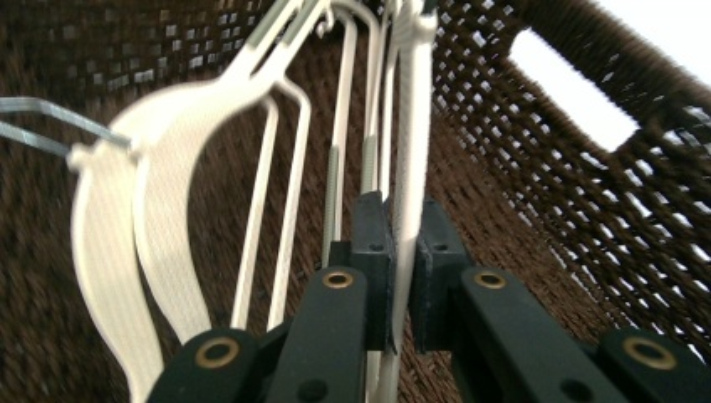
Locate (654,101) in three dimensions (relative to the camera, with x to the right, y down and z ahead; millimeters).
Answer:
(124, -42, 150)

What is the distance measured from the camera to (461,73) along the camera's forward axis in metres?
0.246

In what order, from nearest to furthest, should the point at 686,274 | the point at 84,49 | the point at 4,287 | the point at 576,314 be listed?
the point at 4,287, the point at 686,274, the point at 576,314, the point at 84,49

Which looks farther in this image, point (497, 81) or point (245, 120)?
point (245, 120)

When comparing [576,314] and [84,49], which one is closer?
[576,314]

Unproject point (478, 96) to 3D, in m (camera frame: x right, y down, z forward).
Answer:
(0.082, -0.070, 0.242)

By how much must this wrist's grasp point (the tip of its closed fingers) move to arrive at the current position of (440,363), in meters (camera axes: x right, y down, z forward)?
(0.035, 0.078, 0.079)

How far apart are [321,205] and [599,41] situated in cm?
16.7

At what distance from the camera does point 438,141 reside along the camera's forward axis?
0.262 meters

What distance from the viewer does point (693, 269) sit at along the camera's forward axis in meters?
0.164

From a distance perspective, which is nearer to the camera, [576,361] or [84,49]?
[576,361]

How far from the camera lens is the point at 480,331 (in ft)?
0.200

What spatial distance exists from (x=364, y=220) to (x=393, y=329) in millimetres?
27

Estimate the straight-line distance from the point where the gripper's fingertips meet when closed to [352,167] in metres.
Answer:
0.141

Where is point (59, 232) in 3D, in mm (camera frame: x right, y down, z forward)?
(-157, 16, 191)

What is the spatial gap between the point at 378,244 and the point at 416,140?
0.025m

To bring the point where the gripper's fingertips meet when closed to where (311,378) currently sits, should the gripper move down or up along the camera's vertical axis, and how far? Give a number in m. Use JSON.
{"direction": "down", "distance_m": 0.016}

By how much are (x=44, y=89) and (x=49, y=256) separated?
12.7cm

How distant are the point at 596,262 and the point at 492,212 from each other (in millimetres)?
64

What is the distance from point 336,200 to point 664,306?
184 mm

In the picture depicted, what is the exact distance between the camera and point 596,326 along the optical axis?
207mm

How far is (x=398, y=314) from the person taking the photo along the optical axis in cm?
8.3

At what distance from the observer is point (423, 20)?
7.6 centimetres

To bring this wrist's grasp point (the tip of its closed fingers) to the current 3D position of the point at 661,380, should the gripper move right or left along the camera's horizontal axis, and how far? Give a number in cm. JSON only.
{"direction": "right", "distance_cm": 3.3}

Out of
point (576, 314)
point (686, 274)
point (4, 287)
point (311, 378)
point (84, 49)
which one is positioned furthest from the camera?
point (84, 49)

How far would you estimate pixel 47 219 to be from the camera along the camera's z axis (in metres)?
0.184

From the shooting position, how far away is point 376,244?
0.082 meters
